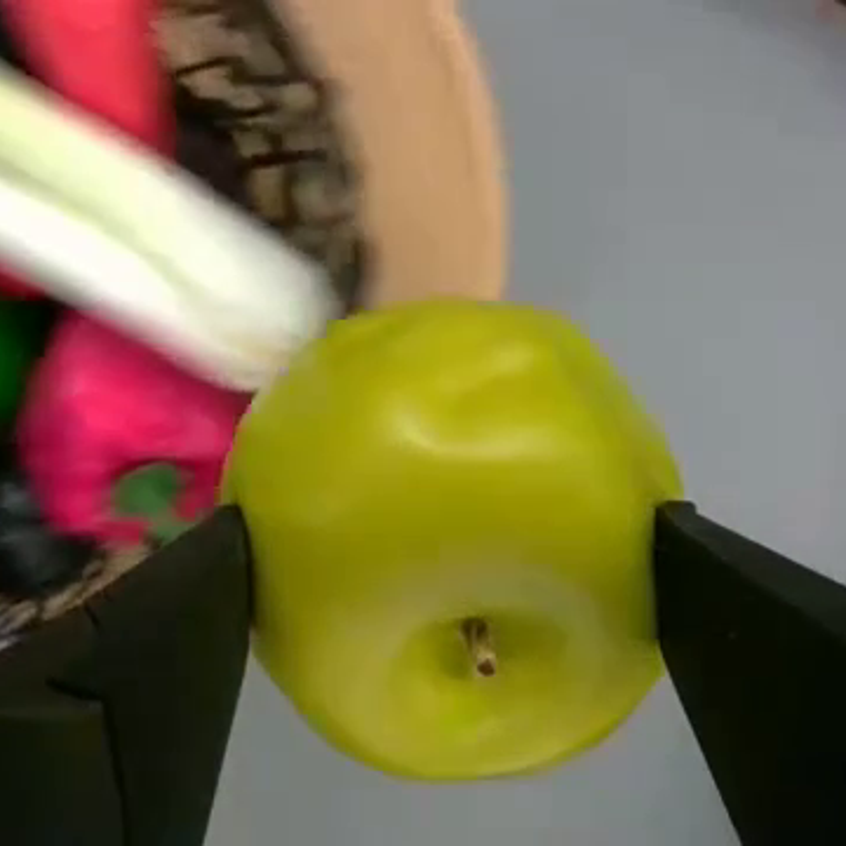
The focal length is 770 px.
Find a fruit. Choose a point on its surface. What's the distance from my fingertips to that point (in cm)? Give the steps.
Where the fingertips would meet: at (470, 546), depth ≈ 10.9 cm
Fruit: at (452, 473), depth ≈ 9.2 cm
Forward = object depth − fingertip depth = 9.2 − 10.9 = -1.7 cm
Right of the fingertips ≈ -0.4 cm
Down from the fingertips ≈ -1.2 cm
Distance = √(forward² + right² + down²) = √((-1.7)² + (-0.4)² + (-1.2)²) = 2.1 cm
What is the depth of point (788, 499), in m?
0.32
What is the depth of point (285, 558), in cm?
9.8
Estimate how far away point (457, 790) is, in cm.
37.3
